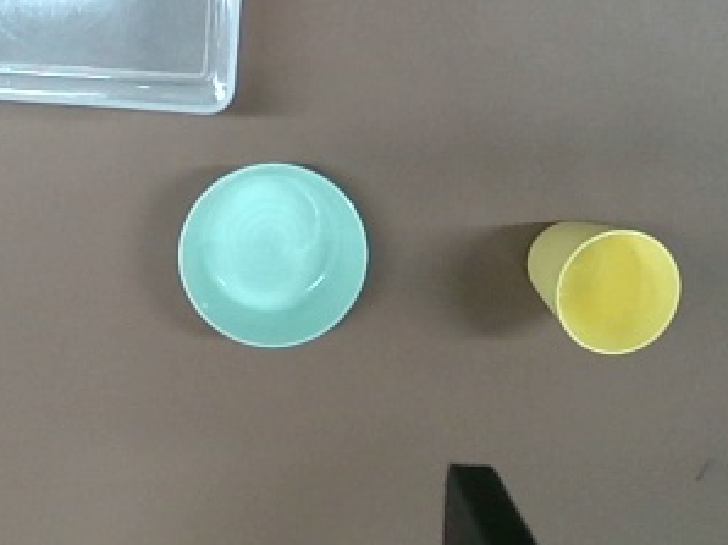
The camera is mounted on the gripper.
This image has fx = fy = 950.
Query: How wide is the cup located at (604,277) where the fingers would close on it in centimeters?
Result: 8.4 cm
